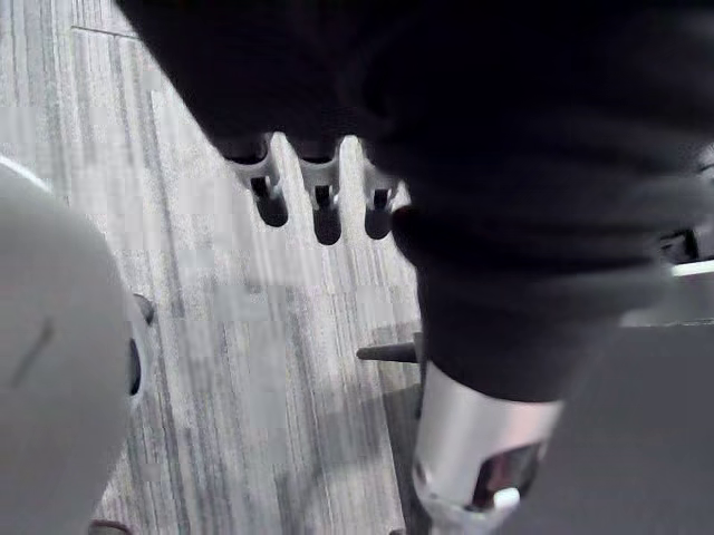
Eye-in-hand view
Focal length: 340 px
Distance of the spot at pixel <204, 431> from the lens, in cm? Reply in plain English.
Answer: Measured from the camera, the spot at pixel <204, 431> is 48.1 centimeters away.
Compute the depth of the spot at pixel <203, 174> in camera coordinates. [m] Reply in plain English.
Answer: Seen from the camera, the spot at pixel <203, 174> lies at a depth of 0.518 meters.
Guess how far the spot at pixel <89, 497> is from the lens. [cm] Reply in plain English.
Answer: Measured from the camera, the spot at pixel <89, 497> is 15.9 centimeters away.
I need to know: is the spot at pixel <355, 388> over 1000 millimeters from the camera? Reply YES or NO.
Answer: NO
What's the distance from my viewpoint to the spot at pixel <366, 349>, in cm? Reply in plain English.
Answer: From where the picture was taken, the spot at pixel <366, 349> is about 61.7 centimeters away.
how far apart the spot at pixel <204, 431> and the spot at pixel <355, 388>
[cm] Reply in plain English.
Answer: The spot at pixel <355, 388> lies at a distance from the spot at pixel <204, 431> of about 24.6 centimeters.
